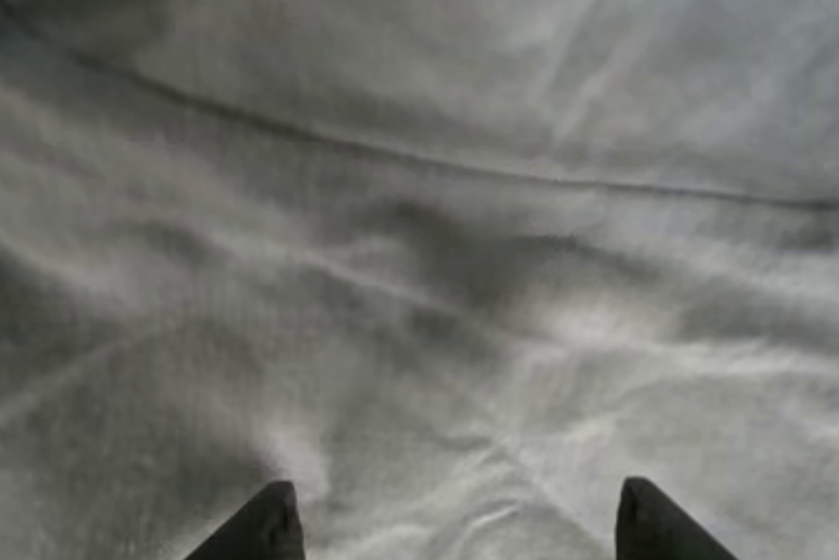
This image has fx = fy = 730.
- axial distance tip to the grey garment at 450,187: 4 cm
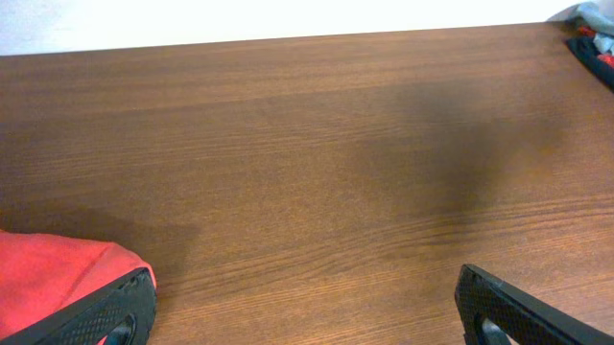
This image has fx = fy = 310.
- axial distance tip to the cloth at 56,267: 14 cm
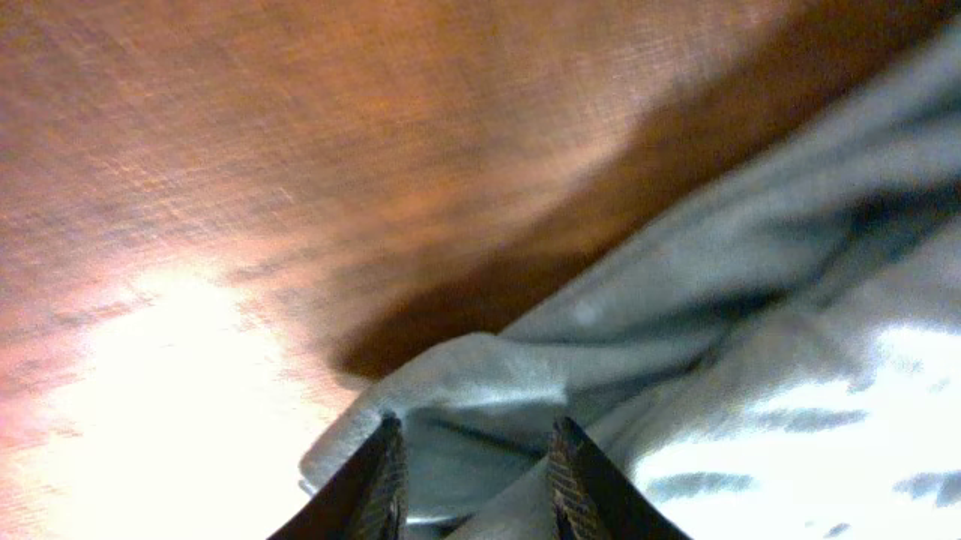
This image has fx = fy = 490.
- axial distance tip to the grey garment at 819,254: 2 cm
